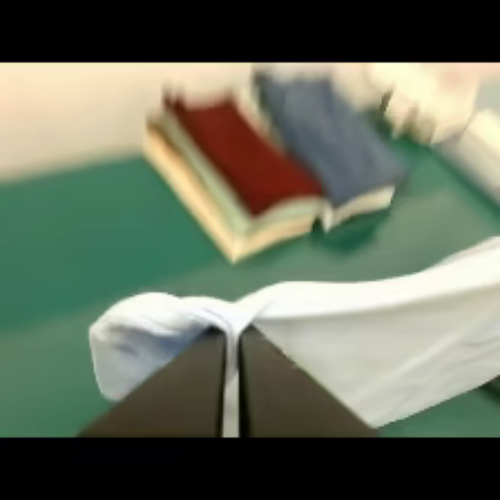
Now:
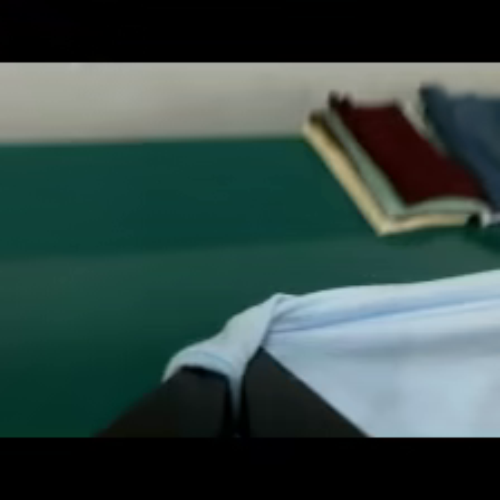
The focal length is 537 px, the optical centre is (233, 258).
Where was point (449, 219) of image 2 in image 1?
[294, 227]
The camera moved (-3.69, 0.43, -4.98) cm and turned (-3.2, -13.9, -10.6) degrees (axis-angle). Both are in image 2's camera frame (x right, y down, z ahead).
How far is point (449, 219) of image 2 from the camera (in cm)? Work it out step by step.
Match in image 1: (294, 227)
Lens distortion: small
Without the rotation = (294, 227) rotated by (3.2, 13.9, 10.6) degrees = (440, 219)
Parallax in x = 440 − 449 = -9 px, too small to triangulate
Depth by eye ≈ 103.4 cm
